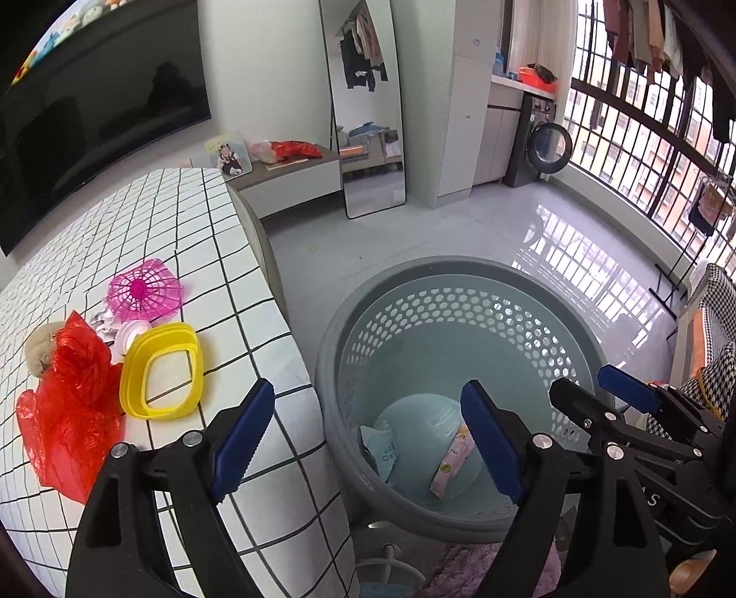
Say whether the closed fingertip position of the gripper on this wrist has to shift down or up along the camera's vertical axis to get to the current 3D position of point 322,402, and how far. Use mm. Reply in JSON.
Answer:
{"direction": "down", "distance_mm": 28}

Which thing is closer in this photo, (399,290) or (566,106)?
(399,290)

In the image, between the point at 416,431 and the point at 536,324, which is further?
the point at 416,431

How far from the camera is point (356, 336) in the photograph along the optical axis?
253 millimetres

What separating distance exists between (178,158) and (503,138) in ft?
6.739

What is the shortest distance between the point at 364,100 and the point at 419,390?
142.6cm

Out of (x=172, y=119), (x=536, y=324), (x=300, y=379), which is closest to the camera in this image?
(x=300, y=379)

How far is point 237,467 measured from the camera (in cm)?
7.1

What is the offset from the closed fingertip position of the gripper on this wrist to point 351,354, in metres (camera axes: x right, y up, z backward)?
(-0.015, -0.007, -0.118)

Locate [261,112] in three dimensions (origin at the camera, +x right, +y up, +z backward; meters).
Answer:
(-0.533, 0.967, -1.078)

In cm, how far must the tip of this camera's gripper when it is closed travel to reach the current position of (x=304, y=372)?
6.0

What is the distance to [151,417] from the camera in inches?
5.21

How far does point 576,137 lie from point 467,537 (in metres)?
3.119

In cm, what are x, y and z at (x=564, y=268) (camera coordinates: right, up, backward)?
(114.9, 22.9, -135.1)

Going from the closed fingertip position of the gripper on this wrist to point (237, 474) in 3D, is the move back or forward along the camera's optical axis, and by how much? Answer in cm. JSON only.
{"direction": "back", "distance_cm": 6.0}

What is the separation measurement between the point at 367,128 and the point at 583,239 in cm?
166.9

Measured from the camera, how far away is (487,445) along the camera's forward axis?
0.082 metres

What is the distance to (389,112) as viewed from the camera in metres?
1.290

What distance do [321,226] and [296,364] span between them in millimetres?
1439

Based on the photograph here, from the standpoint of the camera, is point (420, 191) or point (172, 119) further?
point (420, 191)

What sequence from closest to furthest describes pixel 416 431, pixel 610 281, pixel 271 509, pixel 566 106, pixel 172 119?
1. pixel 271 509
2. pixel 416 431
3. pixel 172 119
4. pixel 610 281
5. pixel 566 106

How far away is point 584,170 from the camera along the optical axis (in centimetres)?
185.2

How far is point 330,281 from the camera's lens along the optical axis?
124.0 cm

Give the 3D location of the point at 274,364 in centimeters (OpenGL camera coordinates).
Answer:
(-6.0, -3.6, -17.0)

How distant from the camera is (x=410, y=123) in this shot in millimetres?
1366

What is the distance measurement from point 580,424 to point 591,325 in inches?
55.95

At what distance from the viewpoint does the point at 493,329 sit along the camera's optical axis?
32.2cm
